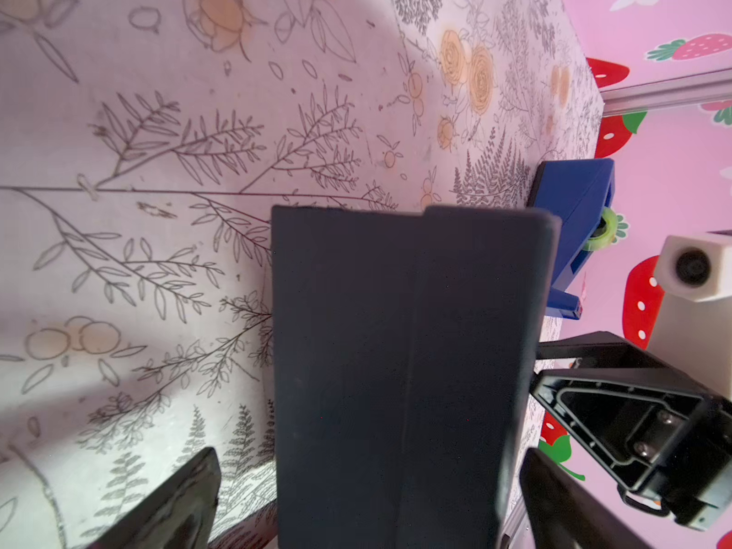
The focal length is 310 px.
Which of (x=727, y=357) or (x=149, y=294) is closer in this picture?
(x=149, y=294)

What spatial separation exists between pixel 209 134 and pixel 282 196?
1.24 inches

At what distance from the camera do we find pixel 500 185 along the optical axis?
27.8 cm

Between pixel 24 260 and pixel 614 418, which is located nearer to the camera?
pixel 24 260

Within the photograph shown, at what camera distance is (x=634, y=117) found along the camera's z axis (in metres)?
0.562

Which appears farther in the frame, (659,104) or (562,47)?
(659,104)

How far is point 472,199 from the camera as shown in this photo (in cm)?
24.3

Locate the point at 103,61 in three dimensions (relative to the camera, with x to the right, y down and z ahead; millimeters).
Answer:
(-68, -52, 84)

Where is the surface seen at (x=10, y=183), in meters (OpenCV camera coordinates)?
(-0.084, -0.020, 0.075)

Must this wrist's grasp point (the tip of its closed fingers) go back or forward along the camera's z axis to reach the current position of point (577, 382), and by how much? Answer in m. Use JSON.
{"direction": "forward", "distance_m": 0.071}

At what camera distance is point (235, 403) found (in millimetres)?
125

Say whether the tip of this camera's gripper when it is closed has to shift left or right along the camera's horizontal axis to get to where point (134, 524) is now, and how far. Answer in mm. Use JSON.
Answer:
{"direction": "left", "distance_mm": 50}

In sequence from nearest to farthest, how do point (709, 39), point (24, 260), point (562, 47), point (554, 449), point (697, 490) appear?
point (24, 260)
point (697, 490)
point (562, 47)
point (709, 39)
point (554, 449)

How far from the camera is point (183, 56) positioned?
0.316 ft

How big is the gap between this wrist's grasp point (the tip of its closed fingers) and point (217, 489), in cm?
4.6

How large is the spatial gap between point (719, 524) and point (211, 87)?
902 millimetres

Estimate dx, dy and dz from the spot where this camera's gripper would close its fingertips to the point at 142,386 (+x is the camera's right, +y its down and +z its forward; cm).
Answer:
(-7.4, -2.1, 0.9)

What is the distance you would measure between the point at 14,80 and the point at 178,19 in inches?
1.69

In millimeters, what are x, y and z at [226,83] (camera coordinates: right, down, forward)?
(-46, -59, 106)

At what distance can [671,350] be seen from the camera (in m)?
0.189

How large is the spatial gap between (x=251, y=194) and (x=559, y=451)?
83.8cm

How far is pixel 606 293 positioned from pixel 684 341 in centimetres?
50.3

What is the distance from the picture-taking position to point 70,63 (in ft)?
0.262

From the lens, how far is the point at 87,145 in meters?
0.084

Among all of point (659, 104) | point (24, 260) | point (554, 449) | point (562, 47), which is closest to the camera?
point (24, 260)

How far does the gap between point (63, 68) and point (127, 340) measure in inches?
2.69

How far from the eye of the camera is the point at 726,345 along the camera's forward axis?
0.160 meters
